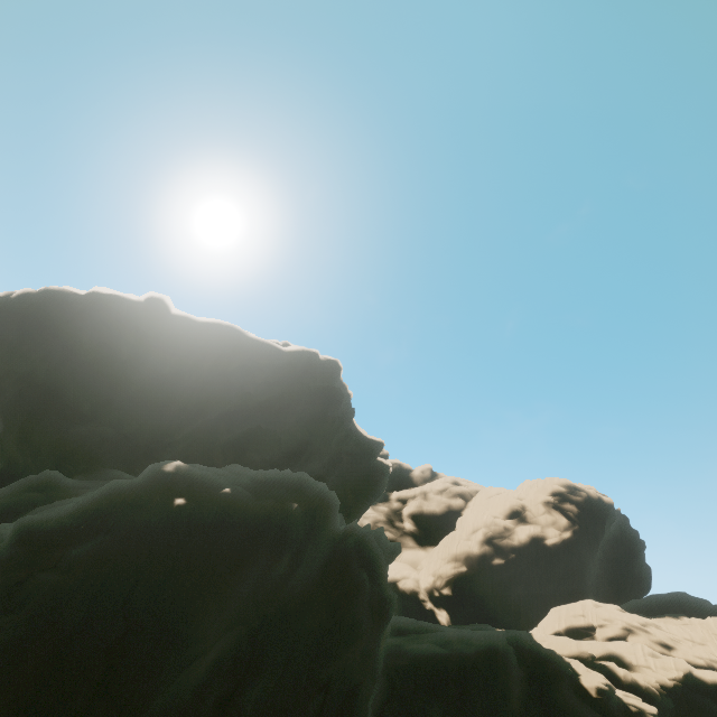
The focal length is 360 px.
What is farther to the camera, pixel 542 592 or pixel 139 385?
pixel 542 592

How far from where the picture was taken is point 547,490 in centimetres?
7931

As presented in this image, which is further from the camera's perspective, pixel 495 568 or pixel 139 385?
pixel 495 568

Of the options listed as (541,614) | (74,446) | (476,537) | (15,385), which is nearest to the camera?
(74,446)

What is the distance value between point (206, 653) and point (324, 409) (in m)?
27.8

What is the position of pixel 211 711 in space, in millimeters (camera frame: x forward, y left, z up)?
(11297, 4642, -11138)

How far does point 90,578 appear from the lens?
9953 mm

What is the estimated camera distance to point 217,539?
470 inches

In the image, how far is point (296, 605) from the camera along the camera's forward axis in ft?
46.9

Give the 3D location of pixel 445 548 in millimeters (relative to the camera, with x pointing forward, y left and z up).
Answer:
(72812, -17634, -38568)

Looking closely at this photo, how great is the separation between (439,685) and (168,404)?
88.9 ft

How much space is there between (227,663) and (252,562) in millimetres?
3896

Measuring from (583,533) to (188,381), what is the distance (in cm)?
7534

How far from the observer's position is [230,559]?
1184 centimetres

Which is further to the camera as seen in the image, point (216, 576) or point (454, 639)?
point (454, 639)

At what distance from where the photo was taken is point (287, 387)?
35125 millimetres

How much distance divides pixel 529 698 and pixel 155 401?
31.7 metres

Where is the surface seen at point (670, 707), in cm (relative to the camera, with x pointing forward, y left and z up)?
(2089, -1818, -2034)

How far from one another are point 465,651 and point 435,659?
4.63 feet

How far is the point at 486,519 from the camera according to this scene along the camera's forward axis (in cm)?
7500

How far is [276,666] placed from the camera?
494 inches

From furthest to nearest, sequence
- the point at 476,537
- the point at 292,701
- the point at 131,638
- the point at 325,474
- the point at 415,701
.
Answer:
the point at 476,537 → the point at 325,474 → the point at 415,701 → the point at 292,701 → the point at 131,638

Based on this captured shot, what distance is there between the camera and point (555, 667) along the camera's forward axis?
18.6 m
